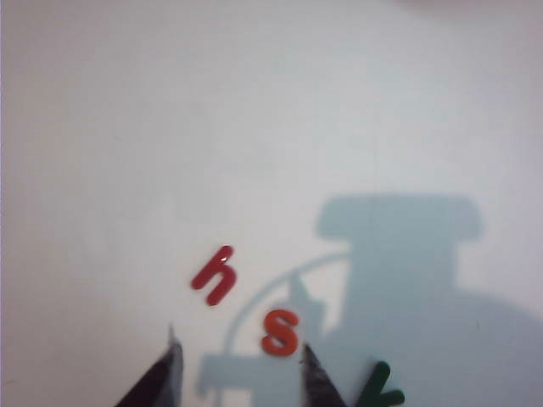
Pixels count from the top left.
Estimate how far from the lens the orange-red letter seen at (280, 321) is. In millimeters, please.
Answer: 218 mm
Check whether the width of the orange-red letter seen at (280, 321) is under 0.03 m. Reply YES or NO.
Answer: YES
